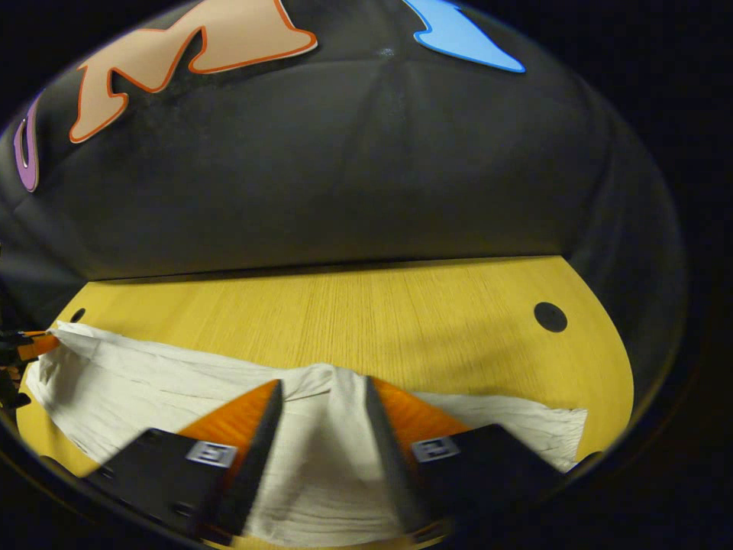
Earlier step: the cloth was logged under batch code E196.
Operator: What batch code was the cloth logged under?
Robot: The cloth was logged under batch code E196.
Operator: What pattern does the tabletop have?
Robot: Wood grain
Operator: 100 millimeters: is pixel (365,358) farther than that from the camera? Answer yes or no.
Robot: yes
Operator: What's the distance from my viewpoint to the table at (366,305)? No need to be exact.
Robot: around 282 millimeters
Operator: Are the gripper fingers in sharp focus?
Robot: No, they're blurry
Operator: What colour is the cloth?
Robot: White
